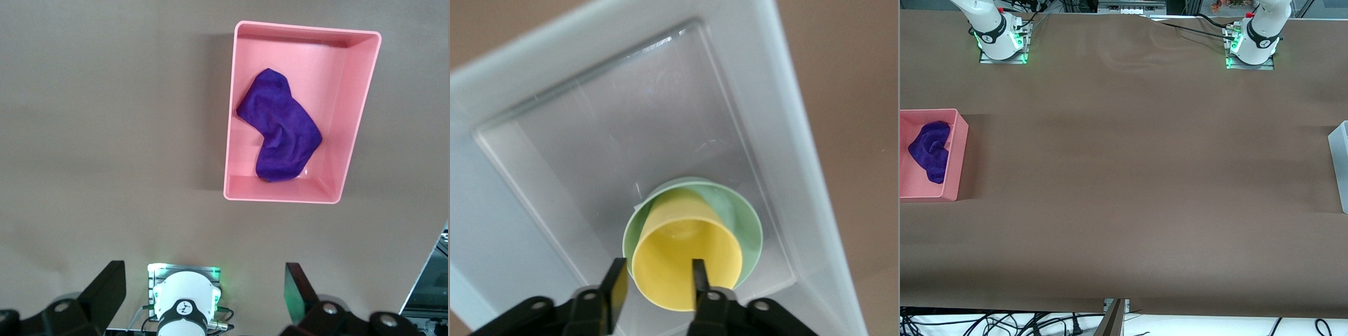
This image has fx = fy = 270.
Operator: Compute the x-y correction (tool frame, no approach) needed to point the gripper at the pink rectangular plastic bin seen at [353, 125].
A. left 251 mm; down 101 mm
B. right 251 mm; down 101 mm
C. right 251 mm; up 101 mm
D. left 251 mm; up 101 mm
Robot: C. right 251 mm; up 101 mm
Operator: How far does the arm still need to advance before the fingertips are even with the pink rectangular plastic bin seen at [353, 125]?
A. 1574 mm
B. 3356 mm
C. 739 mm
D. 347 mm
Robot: D. 347 mm
